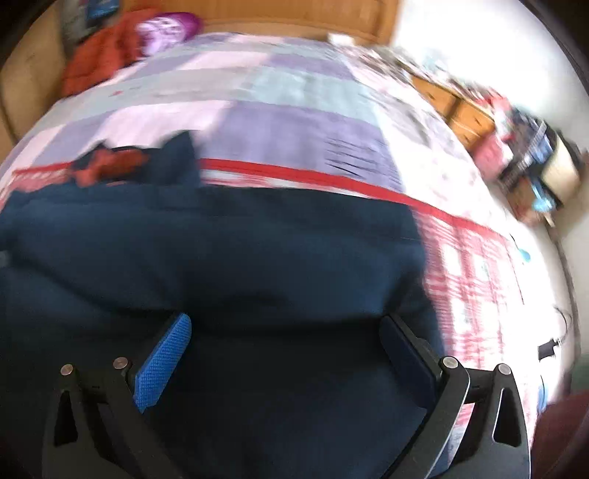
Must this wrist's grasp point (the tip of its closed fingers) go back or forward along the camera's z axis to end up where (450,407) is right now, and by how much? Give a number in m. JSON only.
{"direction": "back", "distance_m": 0.088}

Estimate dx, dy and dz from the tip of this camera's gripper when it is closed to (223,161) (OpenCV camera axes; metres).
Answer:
(-0.089, -0.156, 0.156)

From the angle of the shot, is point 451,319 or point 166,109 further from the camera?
point 166,109

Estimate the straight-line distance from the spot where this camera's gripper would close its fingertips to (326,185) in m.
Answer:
0.198

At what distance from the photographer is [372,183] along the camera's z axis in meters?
0.297

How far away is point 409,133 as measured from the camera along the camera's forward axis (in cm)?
42.5

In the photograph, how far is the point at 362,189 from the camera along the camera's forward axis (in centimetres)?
28.6

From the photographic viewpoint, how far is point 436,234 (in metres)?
0.270

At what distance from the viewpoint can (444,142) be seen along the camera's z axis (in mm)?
454

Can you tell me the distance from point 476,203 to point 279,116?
1.402ft

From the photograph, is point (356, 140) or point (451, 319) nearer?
point (451, 319)

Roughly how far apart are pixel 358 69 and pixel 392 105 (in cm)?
37.6

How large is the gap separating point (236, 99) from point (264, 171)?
25.6 cm

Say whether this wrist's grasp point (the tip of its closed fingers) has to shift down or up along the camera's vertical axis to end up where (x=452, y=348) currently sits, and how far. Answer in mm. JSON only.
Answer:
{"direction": "down", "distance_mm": 74}

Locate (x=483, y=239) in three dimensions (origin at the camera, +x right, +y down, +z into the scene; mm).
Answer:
(339, -18, 287)

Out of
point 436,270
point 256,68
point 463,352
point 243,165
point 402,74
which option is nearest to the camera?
point 463,352

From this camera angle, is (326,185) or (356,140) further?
(356,140)

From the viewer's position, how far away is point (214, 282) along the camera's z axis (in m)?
0.117

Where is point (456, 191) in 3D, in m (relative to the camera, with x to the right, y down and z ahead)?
(0.324, -0.112, 0.340)

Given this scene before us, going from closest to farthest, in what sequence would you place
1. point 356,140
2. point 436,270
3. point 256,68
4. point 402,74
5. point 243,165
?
1. point 436,270
2. point 243,165
3. point 356,140
4. point 256,68
5. point 402,74

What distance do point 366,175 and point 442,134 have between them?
440mm

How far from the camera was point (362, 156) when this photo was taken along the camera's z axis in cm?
32.9

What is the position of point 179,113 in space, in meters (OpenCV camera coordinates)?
(-0.219, -0.274, 0.359)

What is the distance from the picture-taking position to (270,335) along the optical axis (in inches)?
4.66

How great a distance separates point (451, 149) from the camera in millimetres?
440

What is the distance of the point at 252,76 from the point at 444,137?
0.565 m

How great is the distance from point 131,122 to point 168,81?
26.9cm
